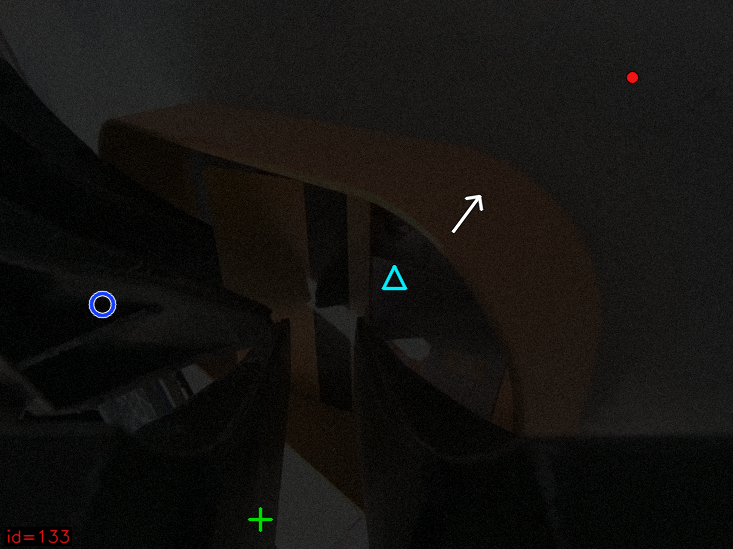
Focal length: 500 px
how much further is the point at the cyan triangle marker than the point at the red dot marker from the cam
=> 4.2 cm
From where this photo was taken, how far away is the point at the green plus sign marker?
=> 8.3 cm
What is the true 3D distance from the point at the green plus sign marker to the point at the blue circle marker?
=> 9.4 cm
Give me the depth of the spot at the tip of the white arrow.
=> 9.8 cm
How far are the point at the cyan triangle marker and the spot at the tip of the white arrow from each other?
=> 4.3 cm
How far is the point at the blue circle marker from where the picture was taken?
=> 14.5 cm
